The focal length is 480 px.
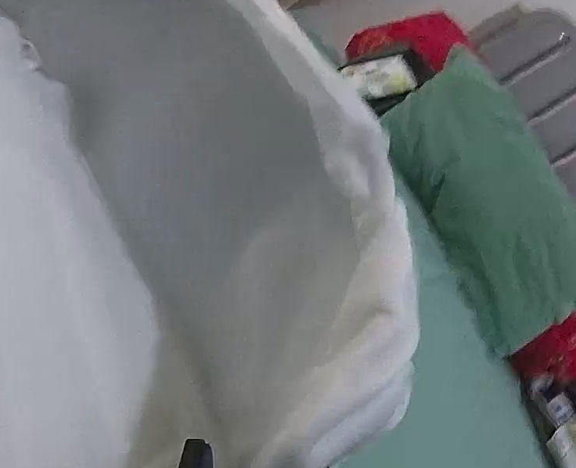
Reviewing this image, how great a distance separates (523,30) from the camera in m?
1.537

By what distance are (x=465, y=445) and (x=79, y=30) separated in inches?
18.57

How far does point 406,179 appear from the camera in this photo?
1077 millimetres

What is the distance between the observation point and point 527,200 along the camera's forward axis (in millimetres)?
945

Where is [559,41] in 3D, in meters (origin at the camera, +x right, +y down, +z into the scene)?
(0.995, -0.759, 1.473)

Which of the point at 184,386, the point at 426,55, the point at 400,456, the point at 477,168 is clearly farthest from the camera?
the point at 426,55

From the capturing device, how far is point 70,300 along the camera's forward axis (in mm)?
142

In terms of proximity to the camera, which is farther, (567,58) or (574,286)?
(567,58)

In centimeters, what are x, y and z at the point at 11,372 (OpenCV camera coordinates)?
(-7.7, 3.6, 11.3)

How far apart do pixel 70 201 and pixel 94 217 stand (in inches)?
0.44

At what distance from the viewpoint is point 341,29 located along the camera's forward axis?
1.879 m

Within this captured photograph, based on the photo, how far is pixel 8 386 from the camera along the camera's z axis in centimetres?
11.0

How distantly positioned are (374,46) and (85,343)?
4.414 feet

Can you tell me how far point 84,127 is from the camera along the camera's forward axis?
18.2 centimetres

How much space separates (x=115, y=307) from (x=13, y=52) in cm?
13.0

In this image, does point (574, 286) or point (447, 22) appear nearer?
point (574, 286)

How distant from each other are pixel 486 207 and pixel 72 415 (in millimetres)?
983

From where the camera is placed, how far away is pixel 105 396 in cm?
13.3

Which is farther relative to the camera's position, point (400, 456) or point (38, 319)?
point (400, 456)

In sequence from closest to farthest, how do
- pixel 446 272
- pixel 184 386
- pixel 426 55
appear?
pixel 184 386
pixel 446 272
pixel 426 55

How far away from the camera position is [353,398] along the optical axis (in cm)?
8.9

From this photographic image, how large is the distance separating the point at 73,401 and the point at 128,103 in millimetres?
108

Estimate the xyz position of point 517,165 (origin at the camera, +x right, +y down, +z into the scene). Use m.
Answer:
(0.508, -0.172, 0.979)
